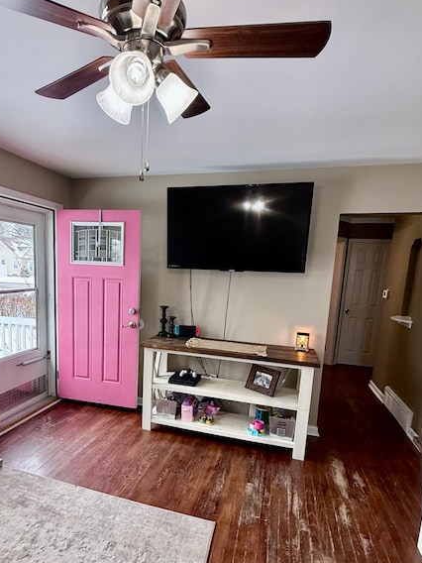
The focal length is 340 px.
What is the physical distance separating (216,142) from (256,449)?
8.09 feet

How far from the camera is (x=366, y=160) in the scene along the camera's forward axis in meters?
2.98

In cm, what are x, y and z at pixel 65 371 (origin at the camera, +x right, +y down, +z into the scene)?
(-157, 98, 339)

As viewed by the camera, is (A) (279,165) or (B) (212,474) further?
(A) (279,165)

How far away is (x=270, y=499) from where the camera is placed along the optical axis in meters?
2.15

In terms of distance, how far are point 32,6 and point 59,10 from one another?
72mm

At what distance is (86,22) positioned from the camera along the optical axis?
1.02 metres

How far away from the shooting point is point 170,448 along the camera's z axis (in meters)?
2.66

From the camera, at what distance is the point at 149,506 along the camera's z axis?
1.92m

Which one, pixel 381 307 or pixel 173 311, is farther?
pixel 381 307

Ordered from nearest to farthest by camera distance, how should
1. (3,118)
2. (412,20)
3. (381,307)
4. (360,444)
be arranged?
(412,20), (3,118), (360,444), (381,307)

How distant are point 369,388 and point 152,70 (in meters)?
4.74

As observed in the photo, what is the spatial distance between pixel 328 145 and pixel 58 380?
3261 mm

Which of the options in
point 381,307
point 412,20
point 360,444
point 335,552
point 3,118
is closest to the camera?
point 412,20

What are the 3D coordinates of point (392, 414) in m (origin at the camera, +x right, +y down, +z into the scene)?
(1.95, 1.48, 3.76)

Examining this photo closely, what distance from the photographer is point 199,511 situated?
194 cm

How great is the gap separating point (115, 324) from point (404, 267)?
3.32m

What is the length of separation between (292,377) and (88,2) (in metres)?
2.93

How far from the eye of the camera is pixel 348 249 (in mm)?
5745

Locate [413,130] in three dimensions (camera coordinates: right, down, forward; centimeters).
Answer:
(120, -88, 236)

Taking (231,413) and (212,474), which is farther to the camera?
(231,413)

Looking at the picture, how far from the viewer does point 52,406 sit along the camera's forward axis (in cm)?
325

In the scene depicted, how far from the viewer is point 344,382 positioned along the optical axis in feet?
15.9
